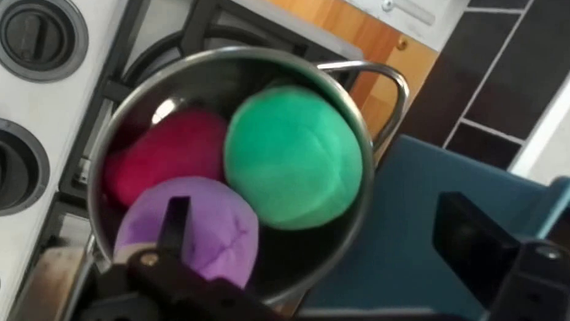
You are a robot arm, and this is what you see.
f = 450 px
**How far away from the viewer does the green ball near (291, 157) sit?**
Maybe 17.4 centimetres.

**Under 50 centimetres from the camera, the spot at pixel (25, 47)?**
yes

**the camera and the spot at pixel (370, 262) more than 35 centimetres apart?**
no

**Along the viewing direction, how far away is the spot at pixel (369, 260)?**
23.0 centimetres.

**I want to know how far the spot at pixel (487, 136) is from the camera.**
Looks like 24.8 centimetres.

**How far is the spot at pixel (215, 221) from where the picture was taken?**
The camera is 15.7 centimetres from the spot at pixel (215, 221).

